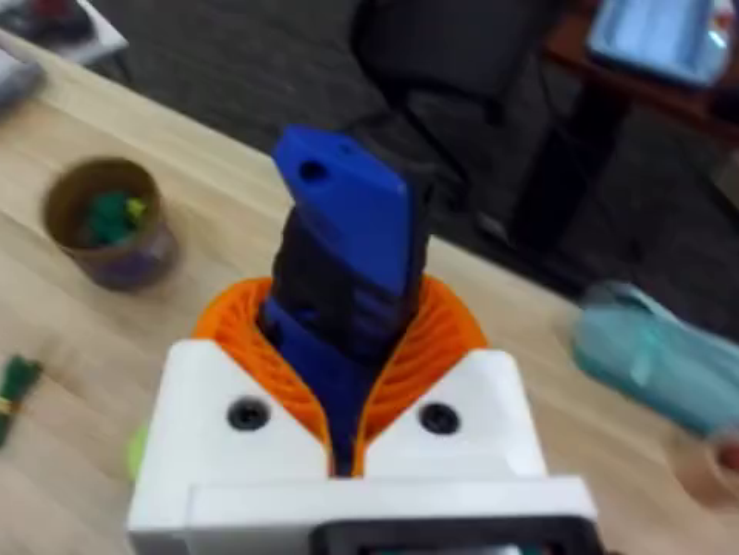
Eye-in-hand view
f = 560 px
### Say whether the bucket at (113, 224) is located less than 50 cm from the camera that shot this.
no

### Seen from the camera, which is farther off, the spot at pixel (19, 124) or the vegetable at (10, 395)?
the spot at pixel (19, 124)

### Assess if the spot at pixel (23, 355) is at a larger distance from the camera than the spot at pixel (237, 218).
no

### Based on this photo, what's the distance between the bucket at (113, 224) and the spot at pixel (97, 494)?
31.6 cm

### Looking at this photo, what's the depth of the spot at pixel (308, 76)?
221.5 cm

